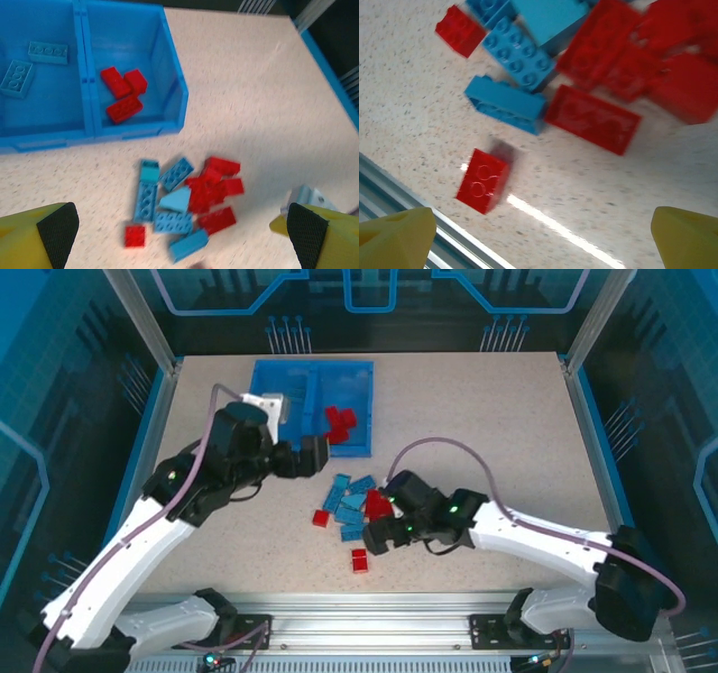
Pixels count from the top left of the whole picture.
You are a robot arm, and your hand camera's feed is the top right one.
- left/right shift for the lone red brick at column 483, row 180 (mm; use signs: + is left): +48
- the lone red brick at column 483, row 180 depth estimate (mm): 182
